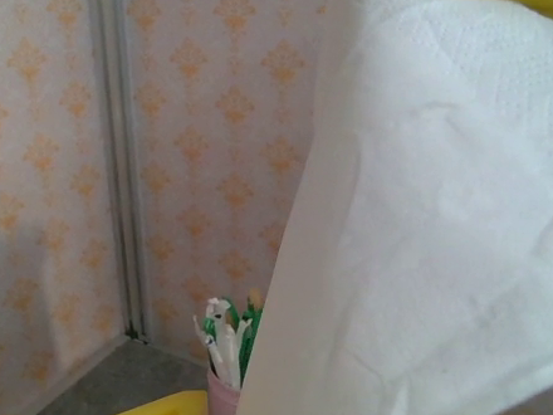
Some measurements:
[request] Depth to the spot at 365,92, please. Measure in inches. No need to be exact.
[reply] The depth is 4 in.
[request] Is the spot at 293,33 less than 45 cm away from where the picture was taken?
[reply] no
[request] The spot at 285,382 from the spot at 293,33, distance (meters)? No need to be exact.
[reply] 0.60 m
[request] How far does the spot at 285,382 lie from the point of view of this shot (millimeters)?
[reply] About 66 mm.
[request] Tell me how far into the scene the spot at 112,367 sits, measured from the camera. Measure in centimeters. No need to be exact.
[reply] I'd estimate 76 cm.
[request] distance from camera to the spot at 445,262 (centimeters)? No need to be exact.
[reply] Looks like 7 cm.
